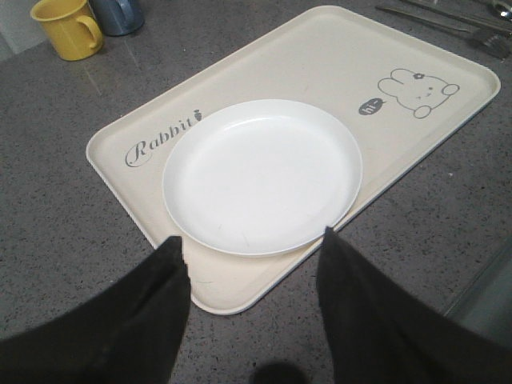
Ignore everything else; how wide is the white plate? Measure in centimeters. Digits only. 18.0
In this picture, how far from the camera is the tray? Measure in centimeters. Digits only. 42.5
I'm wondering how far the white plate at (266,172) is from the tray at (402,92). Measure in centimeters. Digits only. 17.8
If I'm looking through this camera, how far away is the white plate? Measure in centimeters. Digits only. 37.7
